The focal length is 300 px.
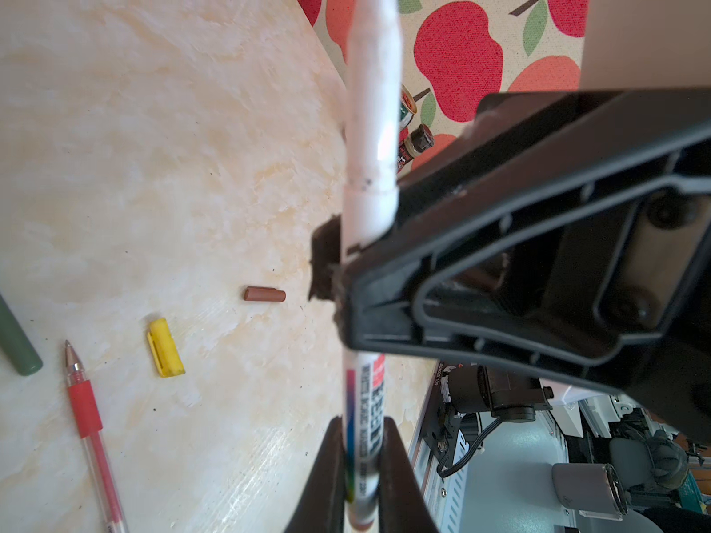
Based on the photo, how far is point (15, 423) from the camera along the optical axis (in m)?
0.167

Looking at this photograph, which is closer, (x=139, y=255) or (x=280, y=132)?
(x=139, y=255)

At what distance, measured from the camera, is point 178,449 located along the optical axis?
0.213 metres

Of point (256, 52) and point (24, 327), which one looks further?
point (256, 52)

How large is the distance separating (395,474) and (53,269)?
245mm

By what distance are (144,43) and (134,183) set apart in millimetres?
152

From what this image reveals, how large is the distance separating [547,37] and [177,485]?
0.701 metres

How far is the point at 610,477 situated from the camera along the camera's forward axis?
0.616m

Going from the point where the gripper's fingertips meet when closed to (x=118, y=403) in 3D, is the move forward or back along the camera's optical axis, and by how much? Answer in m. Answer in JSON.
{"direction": "forward", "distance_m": 0.104}

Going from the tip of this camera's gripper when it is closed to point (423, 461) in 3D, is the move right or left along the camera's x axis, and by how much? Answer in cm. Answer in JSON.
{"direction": "right", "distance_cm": 8.8}

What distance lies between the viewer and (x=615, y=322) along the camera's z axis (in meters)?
0.071

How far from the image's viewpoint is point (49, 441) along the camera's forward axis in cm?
17.3

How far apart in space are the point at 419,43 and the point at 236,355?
1.939 feet

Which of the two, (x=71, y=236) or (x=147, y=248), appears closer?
(x=71, y=236)

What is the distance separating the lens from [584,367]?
74mm

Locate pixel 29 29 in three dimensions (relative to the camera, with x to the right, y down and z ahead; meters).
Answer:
(-0.249, -0.170, 0.228)

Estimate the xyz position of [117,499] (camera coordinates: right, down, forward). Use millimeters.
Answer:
(-142, 130, 183)

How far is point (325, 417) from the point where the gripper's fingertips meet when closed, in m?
0.235

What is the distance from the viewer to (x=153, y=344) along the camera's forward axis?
21.9 centimetres

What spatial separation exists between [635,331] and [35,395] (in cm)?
27.5

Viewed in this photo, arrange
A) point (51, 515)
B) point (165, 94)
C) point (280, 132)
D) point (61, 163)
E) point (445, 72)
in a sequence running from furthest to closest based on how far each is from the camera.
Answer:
point (445, 72)
point (280, 132)
point (165, 94)
point (61, 163)
point (51, 515)

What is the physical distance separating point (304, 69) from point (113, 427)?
50.6 cm

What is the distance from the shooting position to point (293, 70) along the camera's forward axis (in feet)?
1.529

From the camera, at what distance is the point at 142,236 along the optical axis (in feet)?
0.785

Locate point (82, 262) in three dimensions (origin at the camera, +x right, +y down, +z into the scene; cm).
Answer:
(-18.8, -0.3, 20.8)

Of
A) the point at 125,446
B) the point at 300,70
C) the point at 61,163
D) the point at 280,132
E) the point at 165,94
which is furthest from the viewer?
the point at 300,70

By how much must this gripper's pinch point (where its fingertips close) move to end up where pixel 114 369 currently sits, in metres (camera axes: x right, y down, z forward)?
(-0.161, 0.015, 0.108)
